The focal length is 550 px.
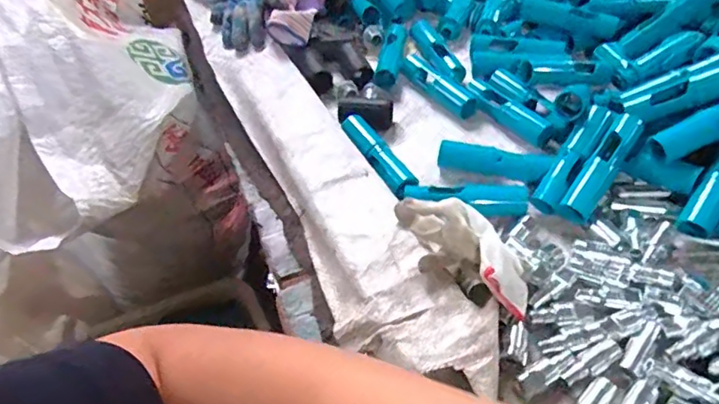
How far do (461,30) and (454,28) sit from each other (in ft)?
0.033

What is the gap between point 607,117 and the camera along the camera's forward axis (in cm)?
55.0

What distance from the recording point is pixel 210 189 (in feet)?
2.591

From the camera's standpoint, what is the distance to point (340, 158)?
22.12 inches

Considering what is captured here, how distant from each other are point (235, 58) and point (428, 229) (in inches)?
15.46

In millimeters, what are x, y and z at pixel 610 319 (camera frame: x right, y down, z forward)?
(208, 97, 443)

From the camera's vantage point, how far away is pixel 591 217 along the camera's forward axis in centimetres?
52.1

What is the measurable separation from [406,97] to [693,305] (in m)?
0.392

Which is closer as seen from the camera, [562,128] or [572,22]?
[562,128]

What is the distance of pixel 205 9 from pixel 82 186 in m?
0.360

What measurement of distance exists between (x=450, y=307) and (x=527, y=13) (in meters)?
0.491

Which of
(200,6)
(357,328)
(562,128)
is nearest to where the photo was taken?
(357,328)

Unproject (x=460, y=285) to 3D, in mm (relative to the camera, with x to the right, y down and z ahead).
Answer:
(86, 71, 455)

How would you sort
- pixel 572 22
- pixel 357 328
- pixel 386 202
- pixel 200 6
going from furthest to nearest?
pixel 200 6 → pixel 572 22 → pixel 386 202 → pixel 357 328

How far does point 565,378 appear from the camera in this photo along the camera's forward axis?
415 mm

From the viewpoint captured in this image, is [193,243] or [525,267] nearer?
[525,267]

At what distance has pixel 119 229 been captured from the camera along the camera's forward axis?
0.763 meters

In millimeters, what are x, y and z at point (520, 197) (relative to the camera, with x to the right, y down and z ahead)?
(159, -4, 534)

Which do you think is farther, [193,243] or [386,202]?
[193,243]

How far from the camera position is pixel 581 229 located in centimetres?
51.5

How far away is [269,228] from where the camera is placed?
567mm

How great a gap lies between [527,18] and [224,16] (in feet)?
1.362

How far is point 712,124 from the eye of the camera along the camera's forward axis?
508 mm
